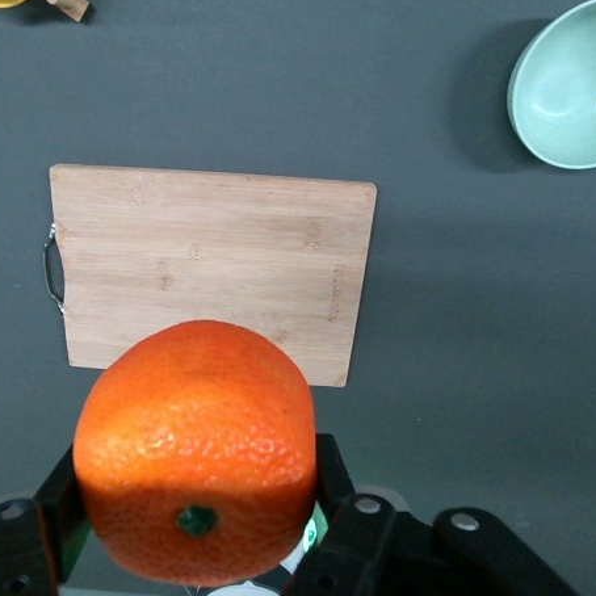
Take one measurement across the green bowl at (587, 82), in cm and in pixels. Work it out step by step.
Physical span ≈ 13.2 cm
Opposite edges: (580, 4), (580, 168)
Apparent span = 168 - 4 = 164 px
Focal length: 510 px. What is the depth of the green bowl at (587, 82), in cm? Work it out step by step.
Depth = focal length · physical span / apparent span = 510 · 13.2 / 164 = 41.0 cm
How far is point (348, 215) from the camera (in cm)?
51.2
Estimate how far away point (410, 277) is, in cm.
54.9
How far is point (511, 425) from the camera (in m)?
0.616
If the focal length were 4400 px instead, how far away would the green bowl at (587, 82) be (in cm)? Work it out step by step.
Depth = focal length · physical span / apparent span = 4400 · 13.2 / 164 = 354.1 cm
